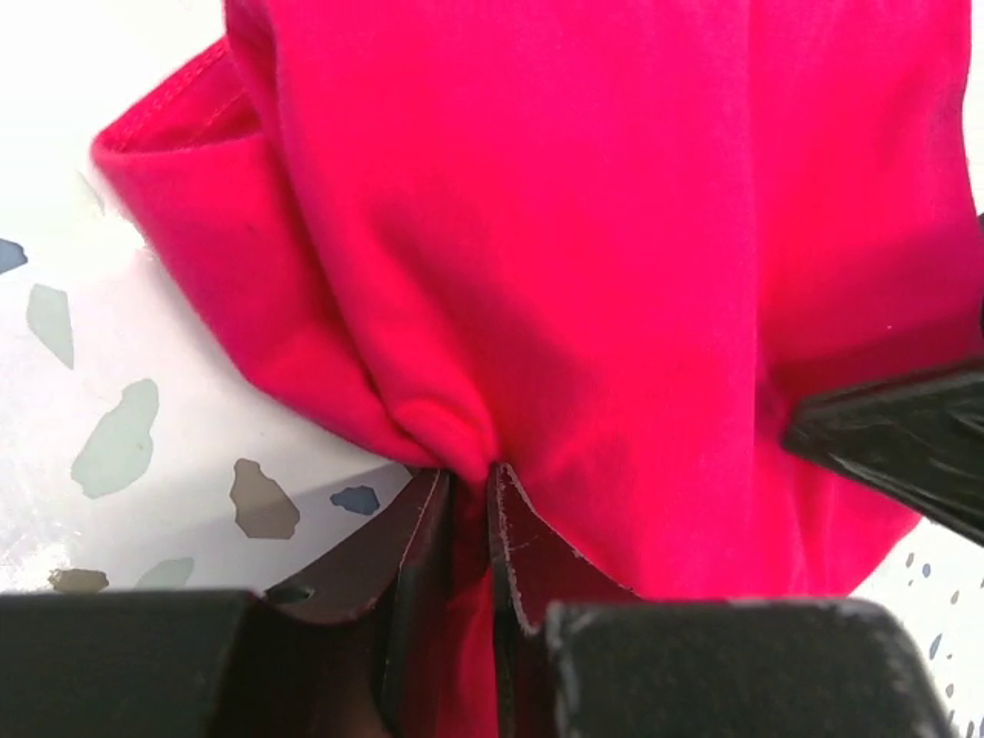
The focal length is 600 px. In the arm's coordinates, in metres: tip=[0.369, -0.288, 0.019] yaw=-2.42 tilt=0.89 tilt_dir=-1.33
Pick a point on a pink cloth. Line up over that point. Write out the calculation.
Pink cloth: pixel (565, 239)
Going straight down, the gripper lands at: (455, 466)
Offset right in the picture ≈ 0.008 m
Offset up in the picture ≈ 0.054 m
Picture right, in the arm's axes = (cos(yaw), sin(yaw)) = (cos(-2.42), sin(-2.42)) = (-0.751, -0.661)
Picture up, in the arm's axes = (-sin(yaw), cos(yaw)) = (0.661, -0.751)
Move = offset right × picture right + offset up × picture up = 0.008 × (-0.751, -0.661) + 0.054 × (0.661, -0.751) = (0.030, -0.046) m
Goal = tip + move = (0.369, -0.288) + (0.030, -0.046) = (0.399, -0.334) m
Distance to move = √(0.030² + (-0.046)²) = 0.055 m
Already lined up (within 0.02 m)? 0.055 ≥ 0.02, so no
